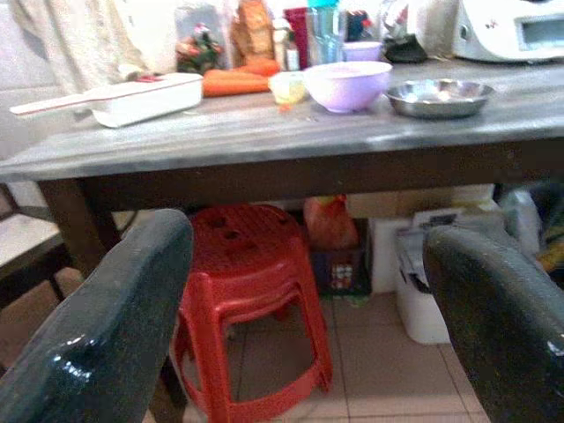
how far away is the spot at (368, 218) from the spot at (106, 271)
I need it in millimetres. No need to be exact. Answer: 1077
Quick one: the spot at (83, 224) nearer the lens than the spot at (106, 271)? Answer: No
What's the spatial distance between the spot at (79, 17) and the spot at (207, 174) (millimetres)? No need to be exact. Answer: 792
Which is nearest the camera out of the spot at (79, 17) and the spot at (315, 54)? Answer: spot at (315, 54)
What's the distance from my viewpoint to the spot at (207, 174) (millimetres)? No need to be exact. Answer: 527
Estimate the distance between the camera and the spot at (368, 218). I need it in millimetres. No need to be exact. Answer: 1105
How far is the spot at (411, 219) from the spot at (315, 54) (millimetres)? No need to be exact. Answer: 560
